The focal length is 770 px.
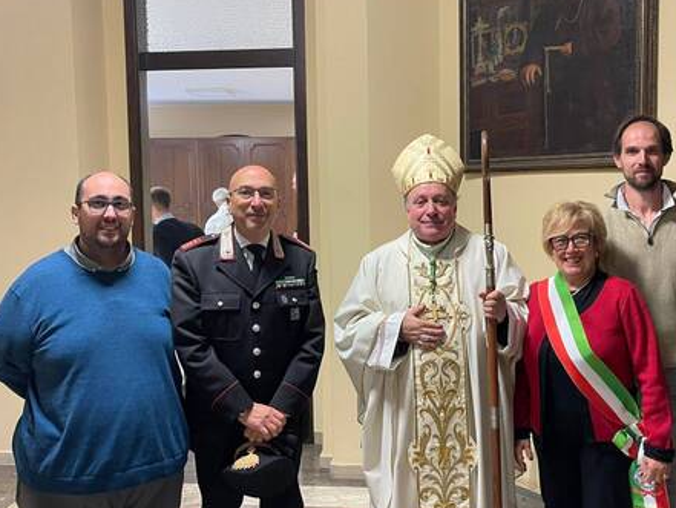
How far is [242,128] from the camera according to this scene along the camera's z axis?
8.40 m

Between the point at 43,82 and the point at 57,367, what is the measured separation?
2.35 meters

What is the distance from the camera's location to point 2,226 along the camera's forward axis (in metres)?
3.92

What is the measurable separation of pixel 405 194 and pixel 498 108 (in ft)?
3.99

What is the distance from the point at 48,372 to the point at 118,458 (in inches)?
10.5

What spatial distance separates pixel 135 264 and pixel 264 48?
232 cm

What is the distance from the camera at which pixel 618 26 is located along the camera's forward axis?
2719mm

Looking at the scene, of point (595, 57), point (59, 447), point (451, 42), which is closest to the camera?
point (59, 447)

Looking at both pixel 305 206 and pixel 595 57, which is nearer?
pixel 595 57

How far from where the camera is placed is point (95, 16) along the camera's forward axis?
13.2ft

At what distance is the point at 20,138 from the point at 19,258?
0.59m

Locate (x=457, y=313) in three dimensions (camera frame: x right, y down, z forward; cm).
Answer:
(33, 17, 214)

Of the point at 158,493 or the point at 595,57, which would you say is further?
the point at 595,57

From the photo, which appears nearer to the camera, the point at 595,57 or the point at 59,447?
the point at 59,447

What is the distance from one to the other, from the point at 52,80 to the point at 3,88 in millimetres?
248

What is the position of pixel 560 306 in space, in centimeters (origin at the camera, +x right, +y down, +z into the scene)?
(59, 14, 201)

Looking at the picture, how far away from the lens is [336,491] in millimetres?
3519

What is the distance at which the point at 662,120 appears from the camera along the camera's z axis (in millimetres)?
2649

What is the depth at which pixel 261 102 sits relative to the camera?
8323 mm

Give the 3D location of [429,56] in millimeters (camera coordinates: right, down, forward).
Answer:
(423, -910, 3516)

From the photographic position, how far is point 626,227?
86.2 inches

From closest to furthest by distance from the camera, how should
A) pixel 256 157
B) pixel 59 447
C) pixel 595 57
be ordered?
pixel 59 447
pixel 595 57
pixel 256 157

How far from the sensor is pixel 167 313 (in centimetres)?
207
